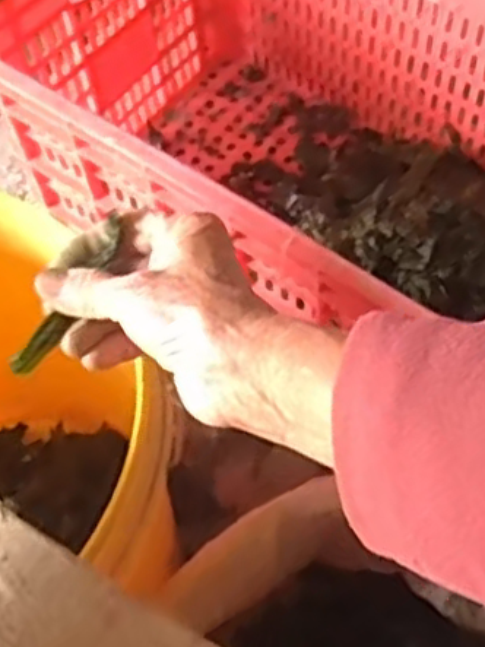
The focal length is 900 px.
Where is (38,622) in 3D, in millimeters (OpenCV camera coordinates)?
(-86, 128, 402)

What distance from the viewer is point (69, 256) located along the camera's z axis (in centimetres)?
44.9

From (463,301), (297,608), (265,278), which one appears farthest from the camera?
(463,301)

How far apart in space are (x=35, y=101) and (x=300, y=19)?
39.1cm

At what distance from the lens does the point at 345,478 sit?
35.3cm

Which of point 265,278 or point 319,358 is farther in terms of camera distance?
point 265,278

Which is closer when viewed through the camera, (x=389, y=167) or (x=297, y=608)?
(x=297, y=608)

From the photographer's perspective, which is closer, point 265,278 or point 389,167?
point 265,278

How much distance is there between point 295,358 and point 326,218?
600mm

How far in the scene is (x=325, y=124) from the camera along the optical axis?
1075 millimetres

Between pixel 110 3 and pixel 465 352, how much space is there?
72.3 cm

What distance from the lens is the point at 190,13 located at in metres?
1.054

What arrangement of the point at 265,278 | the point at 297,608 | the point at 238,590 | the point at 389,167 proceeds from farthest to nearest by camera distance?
1. the point at 389,167
2. the point at 265,278
3. the point at 297,608
4. the point at 238,590

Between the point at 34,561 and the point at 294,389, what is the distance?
14.5cm

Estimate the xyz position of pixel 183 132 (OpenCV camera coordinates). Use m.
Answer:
(-0.072, -0.233, 1.093)

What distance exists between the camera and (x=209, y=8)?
108.7cm

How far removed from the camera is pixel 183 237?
0.419 m

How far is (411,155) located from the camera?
3.231 feet

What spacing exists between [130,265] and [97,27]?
1.827ft

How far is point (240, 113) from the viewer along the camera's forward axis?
1.103 m

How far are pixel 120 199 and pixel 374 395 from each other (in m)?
0.536

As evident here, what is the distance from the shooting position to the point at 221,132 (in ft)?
3.574

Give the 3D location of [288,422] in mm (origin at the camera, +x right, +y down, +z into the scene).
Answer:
(19, 41, 374)
